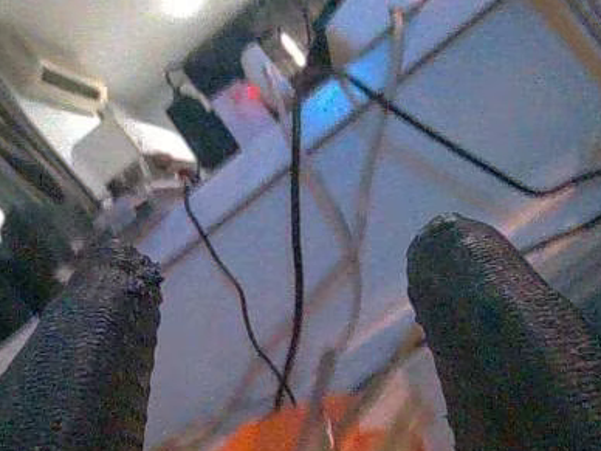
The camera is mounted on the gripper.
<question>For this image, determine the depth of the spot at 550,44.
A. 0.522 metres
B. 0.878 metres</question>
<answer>A</answer>
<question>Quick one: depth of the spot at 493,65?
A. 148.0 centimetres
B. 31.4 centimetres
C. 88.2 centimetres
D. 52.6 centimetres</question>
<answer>D</answer>
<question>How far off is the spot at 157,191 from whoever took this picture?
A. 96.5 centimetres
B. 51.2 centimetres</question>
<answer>B</answer>
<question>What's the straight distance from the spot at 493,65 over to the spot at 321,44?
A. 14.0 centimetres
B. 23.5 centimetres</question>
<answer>A</answer>
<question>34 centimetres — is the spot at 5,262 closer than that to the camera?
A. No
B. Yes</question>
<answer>A</answer>
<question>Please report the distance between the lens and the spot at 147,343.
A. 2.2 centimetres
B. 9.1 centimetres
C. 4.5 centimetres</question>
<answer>B</answer>
